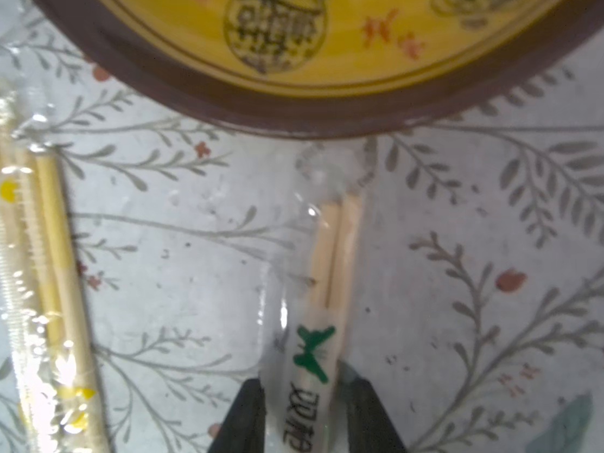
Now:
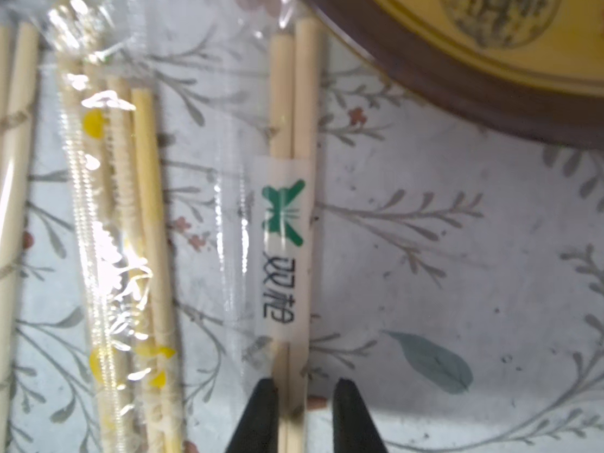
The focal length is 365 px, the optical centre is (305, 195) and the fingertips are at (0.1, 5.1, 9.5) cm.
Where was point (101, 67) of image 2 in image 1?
[12, 143]
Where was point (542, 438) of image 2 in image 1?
[453, 445]
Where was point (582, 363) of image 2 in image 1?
[466, 354]
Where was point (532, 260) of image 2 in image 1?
[385, 254]
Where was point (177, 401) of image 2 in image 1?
[101, 443]
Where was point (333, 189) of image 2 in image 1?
[196, 216]
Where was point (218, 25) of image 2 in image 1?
[83, 96]
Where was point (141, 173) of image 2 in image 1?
[50, 226]
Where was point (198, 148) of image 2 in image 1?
[83, 198]
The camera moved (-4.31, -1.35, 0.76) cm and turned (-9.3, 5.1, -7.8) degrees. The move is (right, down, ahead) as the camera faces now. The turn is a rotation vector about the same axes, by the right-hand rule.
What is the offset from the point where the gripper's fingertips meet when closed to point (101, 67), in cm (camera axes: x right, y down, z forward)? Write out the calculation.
Same point in image 1: (12, 143)
Lens distortion: small
Without the rotation = (12, 143) rotated by (9.3, -5.1, 7.8) degrees = (-47, 26)
Shift in x = -47 - 101 = -148 px
Pixels from centre = -47 - 305 = -352 px
Depth = (focal length * move right - pixels from centre * move ahead) / shift = (365 * (-4.31) - (-352) * 0.76) / (-148) = (-1573.15 - (-267.52)) / (-148) = -1305.63 / (-148) = 8.8 cm
Right of the camera ≈ -4.9 cm
Down from the camera ≈ -2.9 cm
Offset = (right, down, depth) - fingertips = (-4.9, -2.9, 8.8) - (0.1, 5.1, 9.5) = (-5.0, -8.0, -0.7) cm
Between the fingers? no
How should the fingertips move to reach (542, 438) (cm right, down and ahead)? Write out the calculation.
Same point in image 1: (453, 445)
Lens distortion: small
Without the rotation = (453, 445) rotated by (9.3, -5.1, 7.8) degrees = (378, 374)
Shift in x = 378 - 542 = -164 px
Pixels from centre = 378 - 305 = 73 px
Depth = (focal length * move right - pixels from centre * move ahead) / shift = (365 * (-4.31) - 73 * 0.76) / (-164) = (-1573.15 - 55.48) / (-164) = -1628.63 / (-164) = 9.9 cm
Right of the camera ≈ 6.5 cm
Down from the camera ≈ 6.2 cm
Offset = (right, down, depth) - fingertips = (6.5, 6.2, 9.9) - (0.1, 5.1, 9.5) = (6.4, 1.1, 0.4) cm
Between the fingers? no
